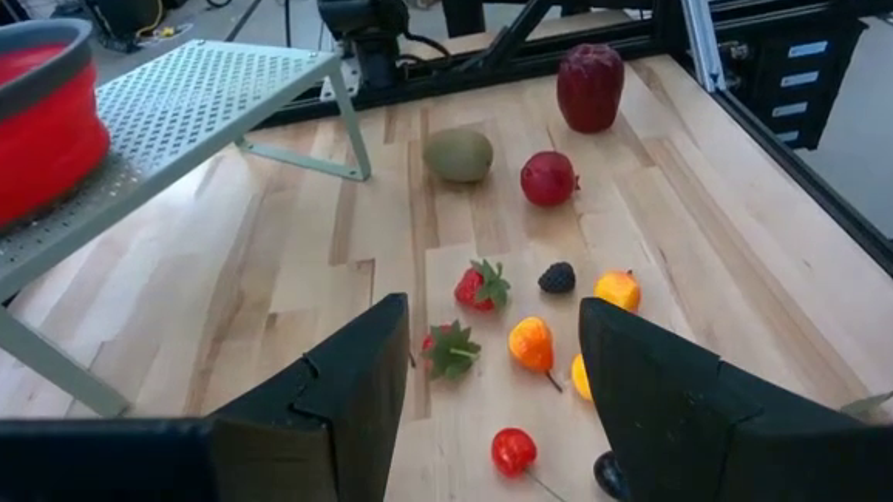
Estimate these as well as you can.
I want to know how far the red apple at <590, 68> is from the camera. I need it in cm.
47.6 centimeters or so.
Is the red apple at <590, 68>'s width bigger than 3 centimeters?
Yes.
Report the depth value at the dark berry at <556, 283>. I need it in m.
Approximately 0.362 meters.
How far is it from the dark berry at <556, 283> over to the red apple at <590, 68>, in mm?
It's about 231 millimeters.
